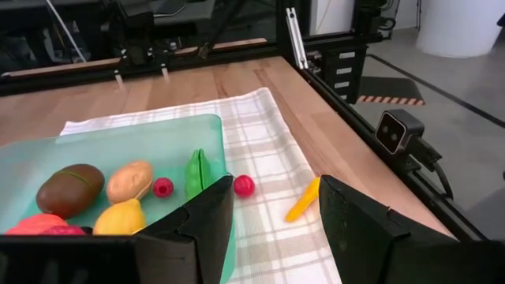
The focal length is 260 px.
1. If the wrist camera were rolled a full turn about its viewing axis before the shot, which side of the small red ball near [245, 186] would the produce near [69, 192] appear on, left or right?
left
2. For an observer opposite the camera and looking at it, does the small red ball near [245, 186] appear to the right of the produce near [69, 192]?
no
